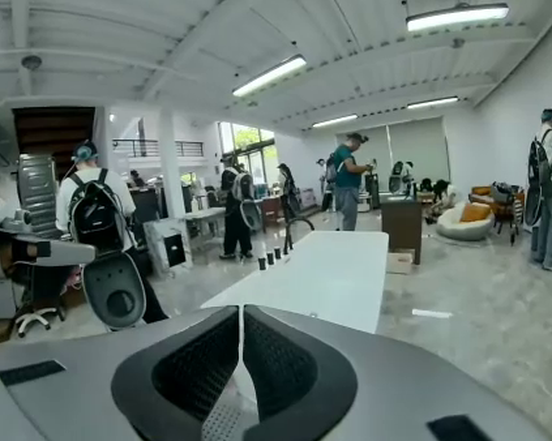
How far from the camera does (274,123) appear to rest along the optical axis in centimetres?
466.7

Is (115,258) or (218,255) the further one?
(218,255)

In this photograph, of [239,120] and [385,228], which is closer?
[385,228]

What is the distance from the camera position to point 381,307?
163.6 centimetres

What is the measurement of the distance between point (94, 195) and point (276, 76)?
2.580 metres

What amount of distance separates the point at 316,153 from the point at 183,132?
342.7 cm

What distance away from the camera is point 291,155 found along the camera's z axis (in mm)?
5099

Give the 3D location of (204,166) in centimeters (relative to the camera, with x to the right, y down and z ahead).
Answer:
(-174.2, -132.7, 450.7)

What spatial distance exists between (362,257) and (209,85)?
3.375 meters

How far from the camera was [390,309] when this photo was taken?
1580mm

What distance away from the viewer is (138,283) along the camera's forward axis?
106.0 centimetres

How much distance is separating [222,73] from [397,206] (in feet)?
10.187

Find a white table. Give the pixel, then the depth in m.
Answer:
[320,270], 1.236 m

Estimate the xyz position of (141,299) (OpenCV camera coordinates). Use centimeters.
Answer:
(-82.5, 51.4, 103.2)

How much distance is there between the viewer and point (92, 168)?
99.4cm

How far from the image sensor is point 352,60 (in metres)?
2.484

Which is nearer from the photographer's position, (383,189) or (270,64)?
(270,64)

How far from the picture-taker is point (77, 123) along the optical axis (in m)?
1.959
